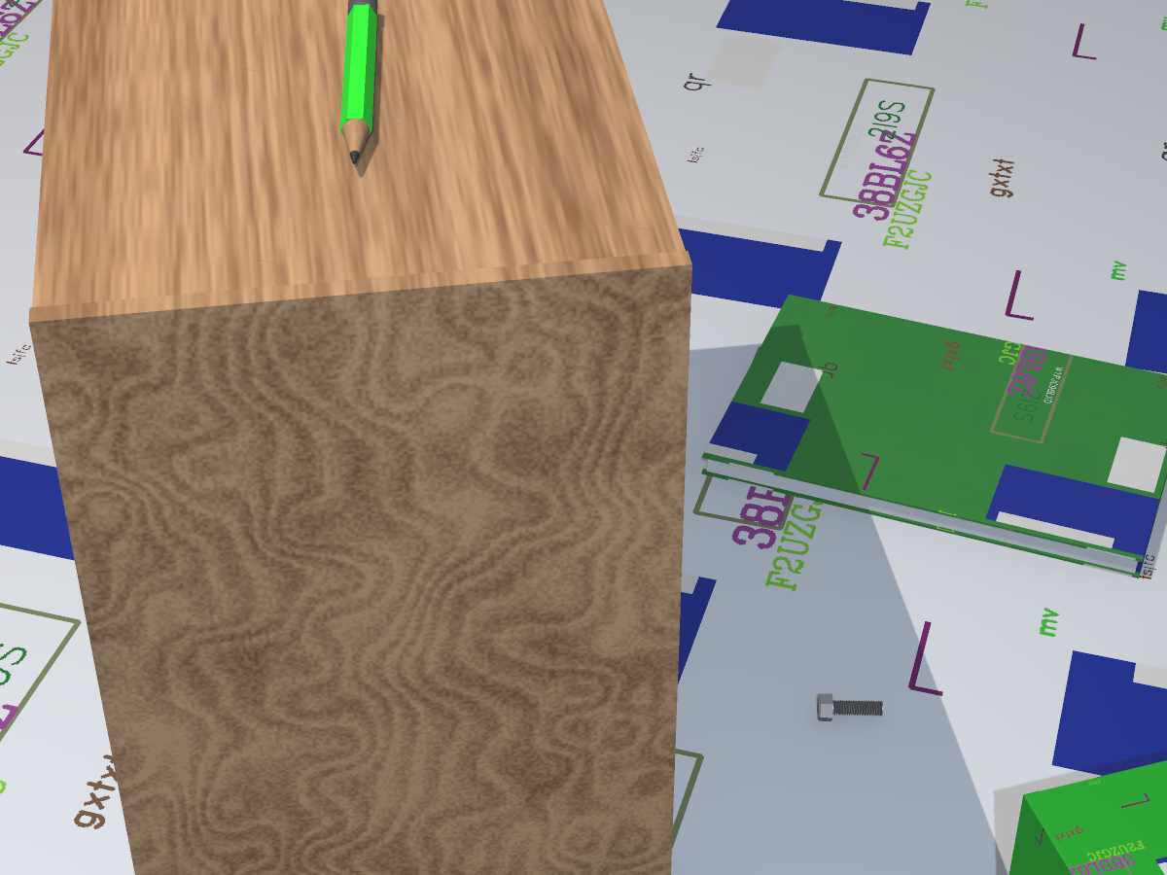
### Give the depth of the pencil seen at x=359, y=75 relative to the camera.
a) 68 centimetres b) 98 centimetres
a

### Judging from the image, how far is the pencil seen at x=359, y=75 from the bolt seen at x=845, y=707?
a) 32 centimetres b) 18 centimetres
a

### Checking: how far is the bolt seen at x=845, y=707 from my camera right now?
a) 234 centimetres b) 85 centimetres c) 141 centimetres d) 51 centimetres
b

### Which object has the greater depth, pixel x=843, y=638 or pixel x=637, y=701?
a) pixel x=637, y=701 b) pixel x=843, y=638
b

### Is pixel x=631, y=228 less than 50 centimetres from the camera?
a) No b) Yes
a

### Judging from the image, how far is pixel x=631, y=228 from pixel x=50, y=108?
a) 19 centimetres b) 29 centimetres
a

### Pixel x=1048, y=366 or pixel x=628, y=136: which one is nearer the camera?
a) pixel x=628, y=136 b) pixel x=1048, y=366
a

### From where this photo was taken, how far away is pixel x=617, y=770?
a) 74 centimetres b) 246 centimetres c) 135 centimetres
a

